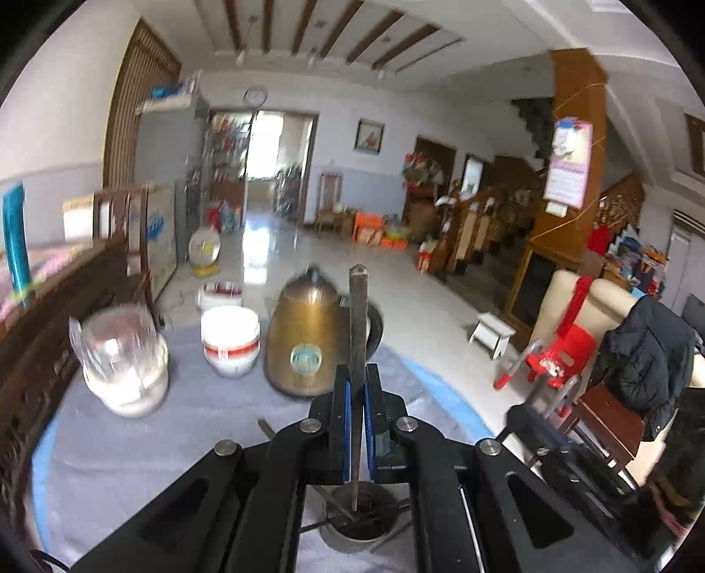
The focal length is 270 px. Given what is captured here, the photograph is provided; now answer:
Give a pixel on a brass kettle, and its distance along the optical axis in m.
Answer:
[304, 344], 0.419 m

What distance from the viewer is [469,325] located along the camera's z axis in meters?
2.170

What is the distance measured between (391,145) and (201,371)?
4.796 meters

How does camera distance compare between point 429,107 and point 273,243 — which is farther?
point 429,107

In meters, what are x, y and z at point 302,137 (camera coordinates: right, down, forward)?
(-0.813, -2.721, 3.811)

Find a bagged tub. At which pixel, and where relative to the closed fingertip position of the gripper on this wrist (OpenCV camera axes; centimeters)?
(126, 366), offset (-33.3, 5.9, 15.8)

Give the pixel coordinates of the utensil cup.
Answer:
(365, 515)

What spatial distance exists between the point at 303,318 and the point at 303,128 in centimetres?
445.0

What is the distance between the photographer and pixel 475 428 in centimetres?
44.3

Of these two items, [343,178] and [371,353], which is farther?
[343,178]

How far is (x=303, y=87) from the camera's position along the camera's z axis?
10.626 feet

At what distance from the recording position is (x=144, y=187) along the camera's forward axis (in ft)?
3.305

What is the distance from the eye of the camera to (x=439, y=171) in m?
4.620

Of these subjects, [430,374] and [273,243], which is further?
[273,243]

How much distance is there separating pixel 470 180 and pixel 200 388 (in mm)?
5934

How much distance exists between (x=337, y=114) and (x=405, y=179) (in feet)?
5.616

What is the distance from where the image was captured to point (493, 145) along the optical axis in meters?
4.451

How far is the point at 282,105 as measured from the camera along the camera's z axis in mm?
3320

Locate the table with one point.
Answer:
(132, 450)

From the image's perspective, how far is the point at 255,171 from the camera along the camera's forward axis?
3.881 m

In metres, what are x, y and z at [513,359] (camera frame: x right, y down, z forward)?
(1.238, 0.427, 1.775)
